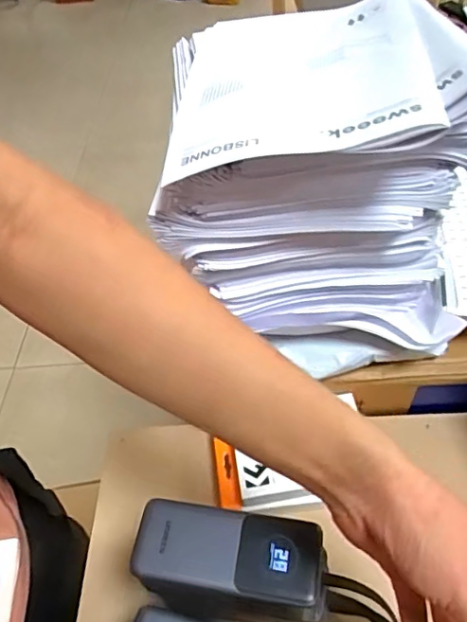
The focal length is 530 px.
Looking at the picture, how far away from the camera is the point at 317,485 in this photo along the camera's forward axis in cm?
28.6

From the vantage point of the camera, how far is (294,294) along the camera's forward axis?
52.2 centimetres

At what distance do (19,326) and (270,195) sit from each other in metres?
1.662

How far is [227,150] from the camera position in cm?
39.1

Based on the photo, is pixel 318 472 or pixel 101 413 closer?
pixel 318 472

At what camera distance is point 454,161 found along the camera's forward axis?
1.371 feet

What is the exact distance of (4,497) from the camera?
0.434 m

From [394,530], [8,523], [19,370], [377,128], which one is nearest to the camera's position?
[394,530]

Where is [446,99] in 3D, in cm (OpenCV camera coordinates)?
(15.3, -15.2, 37.1)

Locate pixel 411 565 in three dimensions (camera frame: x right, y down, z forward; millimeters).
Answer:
(85, 121, 258)

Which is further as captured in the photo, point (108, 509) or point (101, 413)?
point (101, 413)

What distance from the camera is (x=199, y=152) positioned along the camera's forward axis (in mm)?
399

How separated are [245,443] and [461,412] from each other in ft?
1.294

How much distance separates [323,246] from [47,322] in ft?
0.885

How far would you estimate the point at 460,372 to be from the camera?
544 mm

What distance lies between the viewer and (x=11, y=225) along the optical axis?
263 millimetres

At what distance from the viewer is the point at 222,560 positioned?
1.215ft

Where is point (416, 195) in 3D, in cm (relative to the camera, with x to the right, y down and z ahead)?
(15.2, -9.7, 43.5)

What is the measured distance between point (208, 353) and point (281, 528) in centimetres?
16.9

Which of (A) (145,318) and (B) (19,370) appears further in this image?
(B) (19,370)

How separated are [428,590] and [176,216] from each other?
318mm

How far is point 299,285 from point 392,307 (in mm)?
116

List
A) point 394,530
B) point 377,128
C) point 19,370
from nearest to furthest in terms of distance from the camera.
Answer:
point 394,530 → point 377,128 → point 19,370
